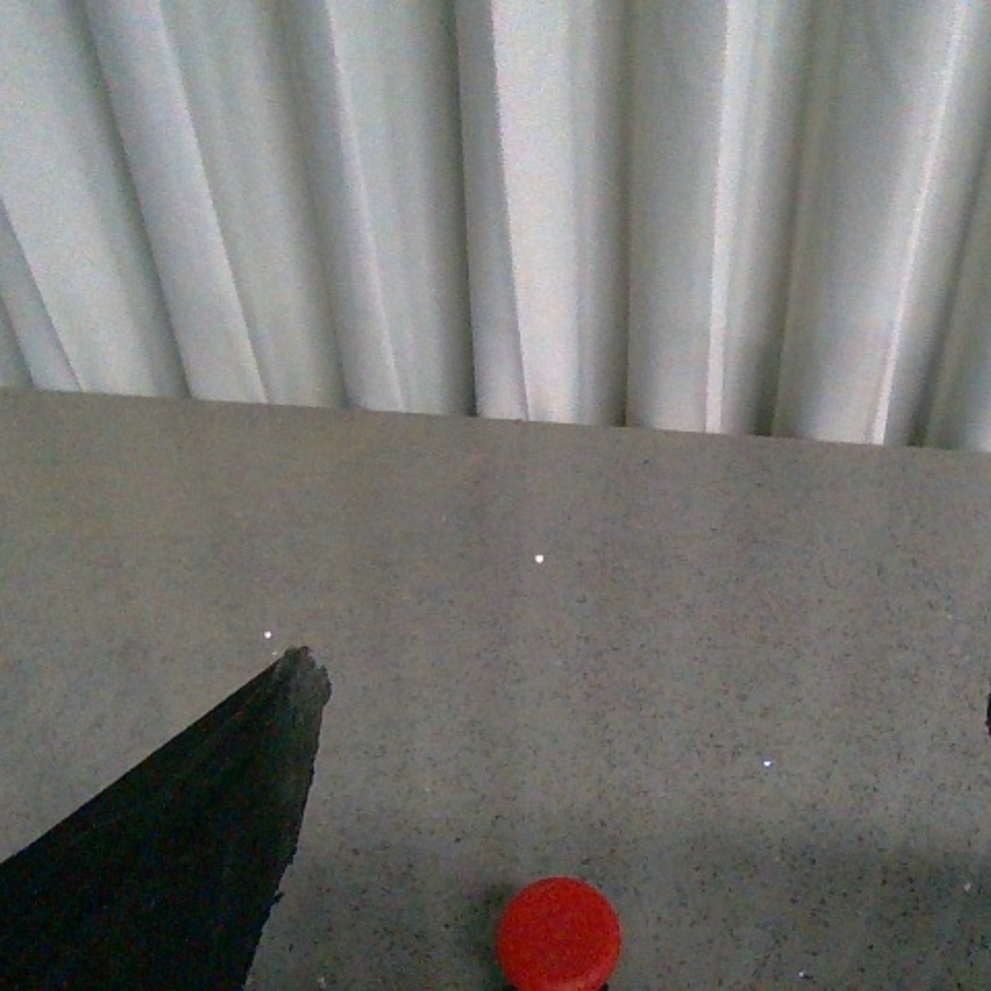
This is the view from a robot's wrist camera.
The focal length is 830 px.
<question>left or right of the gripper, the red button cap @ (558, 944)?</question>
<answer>left</answer>
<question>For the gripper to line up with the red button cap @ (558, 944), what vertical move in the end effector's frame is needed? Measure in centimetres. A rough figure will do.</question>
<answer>17 down</answer>
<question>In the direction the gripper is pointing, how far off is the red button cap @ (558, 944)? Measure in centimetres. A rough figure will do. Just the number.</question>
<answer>7</answer>
